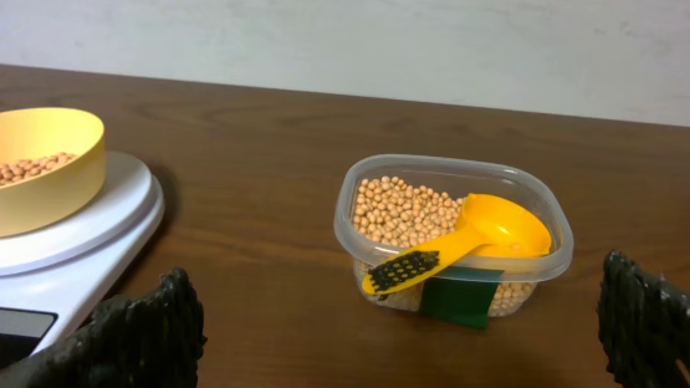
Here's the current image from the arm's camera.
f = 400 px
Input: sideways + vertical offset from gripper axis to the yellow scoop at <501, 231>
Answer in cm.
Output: It's 8.1 cm right and 9.8 cm down.
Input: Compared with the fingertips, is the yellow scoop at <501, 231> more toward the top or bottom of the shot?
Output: The yellow scoop at <501, 231> is closer to the top edge than the fingertips.
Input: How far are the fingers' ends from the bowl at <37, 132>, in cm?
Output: It measures 36.7 cm.
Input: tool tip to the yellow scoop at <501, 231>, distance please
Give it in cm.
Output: 21.8 cm away.
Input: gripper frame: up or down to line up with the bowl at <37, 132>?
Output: The gripper should go down.
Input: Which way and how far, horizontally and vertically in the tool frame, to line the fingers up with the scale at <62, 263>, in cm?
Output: Go 22.3 cm left and 10.4 cm down.
